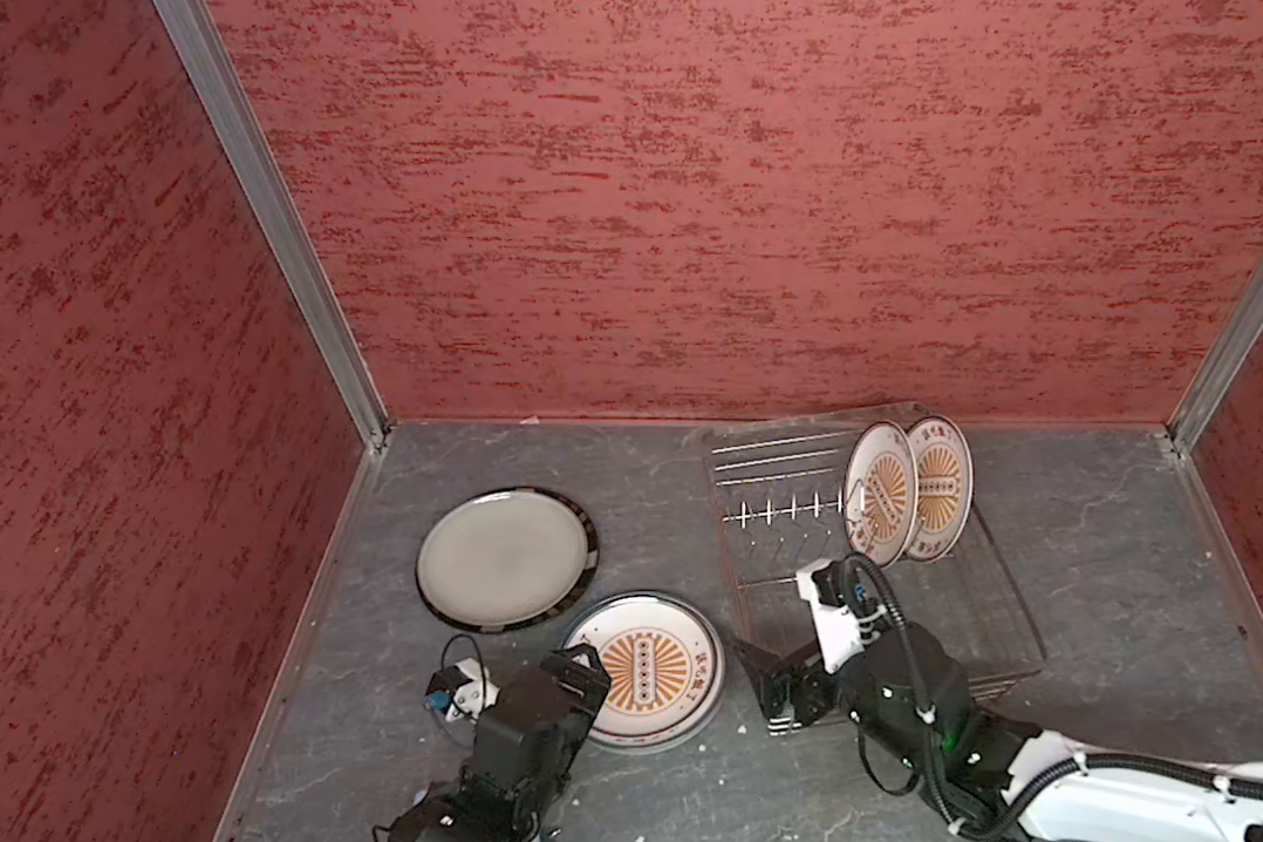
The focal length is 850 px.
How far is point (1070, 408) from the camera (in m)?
1.28
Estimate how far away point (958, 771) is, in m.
0.65
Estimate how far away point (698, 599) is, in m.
1.05
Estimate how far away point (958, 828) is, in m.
0.62
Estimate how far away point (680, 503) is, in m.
1.16
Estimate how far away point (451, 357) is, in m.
1.20
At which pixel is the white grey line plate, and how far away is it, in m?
(512, 557), 1.057 m
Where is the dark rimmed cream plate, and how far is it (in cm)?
(497, 559), 105.6 cm
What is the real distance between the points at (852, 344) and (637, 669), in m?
0.53
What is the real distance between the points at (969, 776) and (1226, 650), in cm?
56.9
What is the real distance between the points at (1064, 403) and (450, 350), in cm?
89.3
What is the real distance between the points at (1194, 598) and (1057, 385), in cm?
35.1
